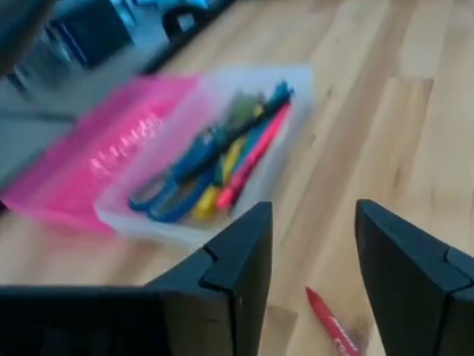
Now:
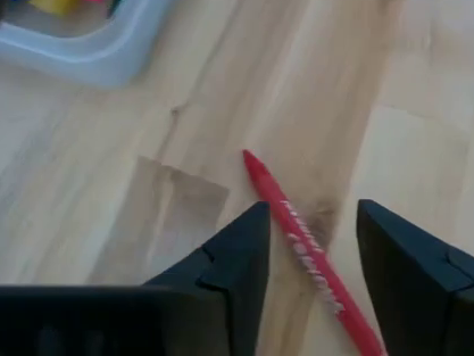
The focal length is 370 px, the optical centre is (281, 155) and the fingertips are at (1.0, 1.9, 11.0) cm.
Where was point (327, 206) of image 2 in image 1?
[362, 320]
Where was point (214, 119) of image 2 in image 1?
[289, 270]
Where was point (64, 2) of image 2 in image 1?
[206, 212]
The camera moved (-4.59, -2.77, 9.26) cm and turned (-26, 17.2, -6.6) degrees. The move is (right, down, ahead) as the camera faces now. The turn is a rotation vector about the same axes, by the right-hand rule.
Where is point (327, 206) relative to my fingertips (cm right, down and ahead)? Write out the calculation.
In image 1: (362, 320)
Lens distortion: small
Without the rotation = (362, 320) rotated by (26, -17.2, 6.6) degrees = (238, 142)
Disparity in x = 238 - 327 = -89 px
Pixels from centre = 238 - 281 = -43 px
Depth = (focal length × move right - pixels from centre × move ahead) / disparity = (370 × (-4.59) - (-43) × 9.26) / (-89) = (-1698.3 - (-398.18)) / (-89) = -1300.12 / (-89) = 14.6 cm
Right of the camera = (x - centre x) × depth / focal length = (327 - 281) × 14.6 / 370 = 1.8 cm
Down from the camera = (y - centre y) × depth / focal length = (206 - 155) × 14.6 / 370 = 2.0 cm
From the fingertips = (right, down, depth) - fingertips = (1.8, 2.0, 14.6) - (1.0, 1.9, 11.0) = (0.8, 0.1, 3.6) cm
Is that point where the fingertips would close? no
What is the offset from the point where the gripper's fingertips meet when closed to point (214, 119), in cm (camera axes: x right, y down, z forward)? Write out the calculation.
In image 1: (289, 270)
Lens distortion: small
Without the rotation = (289, 270) rotated by (26, -17.2, 6.6) degrees = (171, 92)
Disparity in x = 171 - 214 = -43 px
Pixels from centre = 171 - 281 = -110 px
Depth = (focal length × move right - pixels from centre × move ahead) / disparity = (370 × (-4.59) - (-110) × 9.26) / (-43) = (-1698.3 - (-1018.6)) / (-43) = -679.7 / (-43) = 15.8 cm
Right of the camera = (x - centre x) × depth / focal length = (214 - 281) × 15.8 / 370 = -2.9 cm
Down from the camera = (y - centre y) × depth / focal length = (119 - 155) × 15.8 / 370 = -1.5 cm
From the fingertips = (right, down, depth) - fingertips = (-2.9, -1.5, 15.8) - (1.0, 1.9, 11.0) = (-3.9, -3.4, 4.8) cm
Is that point where the fingertips would close? no
